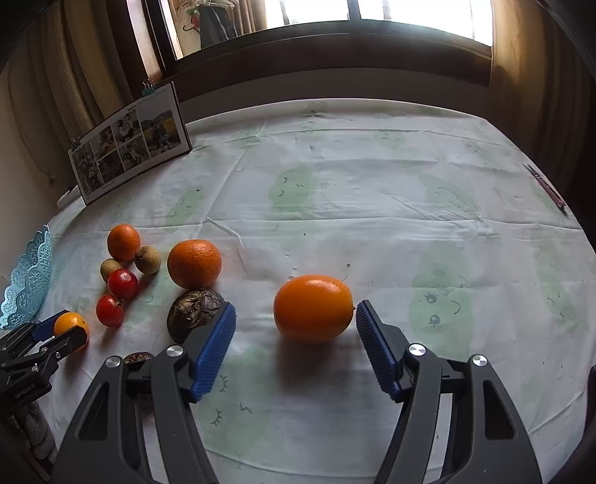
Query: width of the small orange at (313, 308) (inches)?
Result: Roughly 1.6in
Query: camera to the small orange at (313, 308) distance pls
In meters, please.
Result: Roughly 0.104m
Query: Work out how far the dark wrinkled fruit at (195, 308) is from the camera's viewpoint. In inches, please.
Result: Roughly 4.8in
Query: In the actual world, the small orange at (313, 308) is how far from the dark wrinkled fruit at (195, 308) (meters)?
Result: Roughly 0.070m
